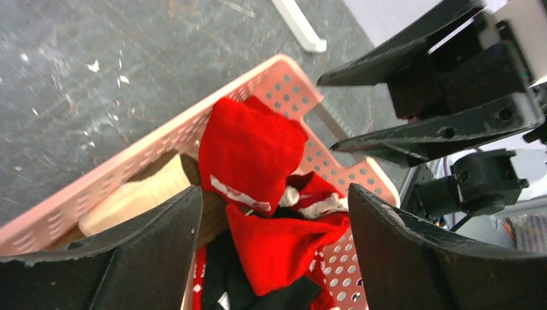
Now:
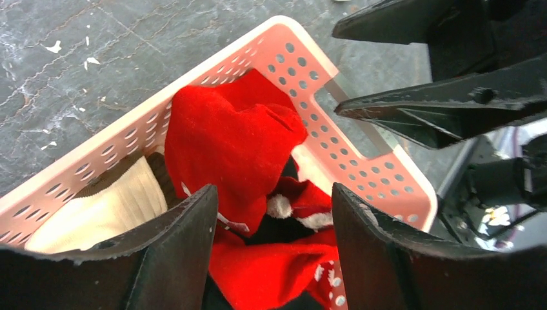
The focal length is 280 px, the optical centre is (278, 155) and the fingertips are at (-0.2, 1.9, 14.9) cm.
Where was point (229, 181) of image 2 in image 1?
[261, 165]
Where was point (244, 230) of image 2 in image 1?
[266, 210]
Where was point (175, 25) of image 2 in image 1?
[188, 58]
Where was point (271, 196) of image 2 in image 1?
[286, 185]
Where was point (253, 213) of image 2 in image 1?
[276, 194]
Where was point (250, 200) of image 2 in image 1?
[277, 181]
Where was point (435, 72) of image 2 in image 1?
[398, 107]
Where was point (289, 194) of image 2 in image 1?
[296, 185]
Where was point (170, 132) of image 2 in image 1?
[210, 131]
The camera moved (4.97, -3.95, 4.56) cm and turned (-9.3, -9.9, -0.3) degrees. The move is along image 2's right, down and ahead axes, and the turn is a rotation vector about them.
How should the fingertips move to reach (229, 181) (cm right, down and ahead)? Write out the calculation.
Match in image 1: (261, 165)
Lens distortion: small
Without the rotation = (261, 165) rotated by (9.3, 9.9, 0.3) degrees = (310, 119)
Parallax in x = 310 - 229 = 81 px
Pixels from centre = 310 - 278 = 32 px
Depth = (focal length × move right - pixels from centre × move ahead) / parallax = (280 × 4.97 - 32 × 4.56) / 81 = (1391.6 - 145.92) / 81 = 1245.68 / 81 = 15.4 cm
Right of the camera = (x - centre x) × depth / focal length = (229 - 278) × 15.4 / 280 = -2.7 cm
Down from the camera = (y - centre y) × depth / focal length = (181 - 155) × 15.4 / 280 = 1.4 cm
From the fingertips = (right, down, depth) - fingertips = (-2.7, 1.4, 15.4) - (-0.2, 1.9, 14.9) = (-2.5, -0.5, 0.5) cm
Between the fingers? maybe
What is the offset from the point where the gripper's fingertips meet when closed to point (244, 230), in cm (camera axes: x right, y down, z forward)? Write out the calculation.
Match in image 1: (266, 210)
Lens distortion: small
Without the rotation = (266, 210) rotated by (9.3, 9.9, 0.3) degrees = (314, 164)
Parallax in x = 314 - 244 = 70 px
Pixels from centre = 314 - 278 = 36 px
Depth = (focal length × move right - pixels from centre × move ahead) / parallax = (280 × 4.97 - 36 × 4.56) / 70 = (1391.6 - 164.16) / 70 = 1227.44 / 70 = 17.5 cm
Right of the camera = (x - centre x) × depth / focal length = (244 - 278) × 17.5 / 280 = -2.1 cm
Down from the camera = (y - centre y) × depth / focal length = (230 - 155) × 17.5 / 280 = 4.7 cm
From the fingertips = (right, down, depth) - fingertips = (-2.1, 4.7, 17.5) - (-0.2, 1.9, 14.9) = (-1.9, 2.8, 2.6) cm
Between the fingers? no
